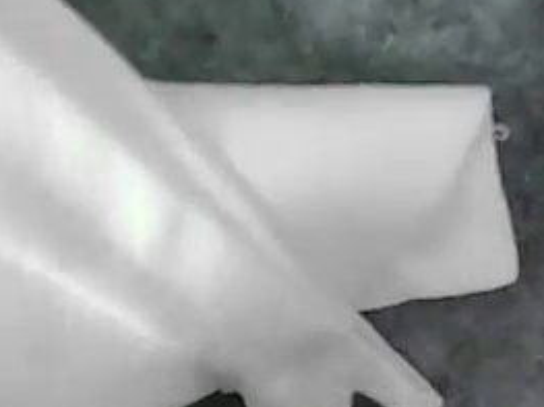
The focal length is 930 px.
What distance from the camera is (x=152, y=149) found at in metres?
0.107

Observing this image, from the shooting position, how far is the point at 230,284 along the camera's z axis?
0.370 feet

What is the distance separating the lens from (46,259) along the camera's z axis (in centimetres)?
11.3

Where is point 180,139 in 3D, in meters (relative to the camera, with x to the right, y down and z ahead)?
(-0.010, -0.007, 0.107)

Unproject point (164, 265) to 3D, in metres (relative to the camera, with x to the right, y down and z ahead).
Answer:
(-0.013, 0.007, 0.112)

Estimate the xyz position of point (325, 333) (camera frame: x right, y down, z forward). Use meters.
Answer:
(0.007, 0.016, 0.117)

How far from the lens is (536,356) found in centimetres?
12.3

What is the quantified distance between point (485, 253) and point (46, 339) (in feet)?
0.185

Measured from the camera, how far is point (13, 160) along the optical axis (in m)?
0.107

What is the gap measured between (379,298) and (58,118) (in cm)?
4.5

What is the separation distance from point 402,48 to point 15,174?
4.6 centimetres

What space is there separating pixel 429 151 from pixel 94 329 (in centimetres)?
4.7

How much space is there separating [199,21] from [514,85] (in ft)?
0.122

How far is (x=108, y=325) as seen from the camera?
4.60 inches

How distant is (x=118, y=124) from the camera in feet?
0.347

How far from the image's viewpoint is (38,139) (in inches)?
4.18

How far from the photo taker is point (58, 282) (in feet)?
0.375

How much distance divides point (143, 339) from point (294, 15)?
0.044m
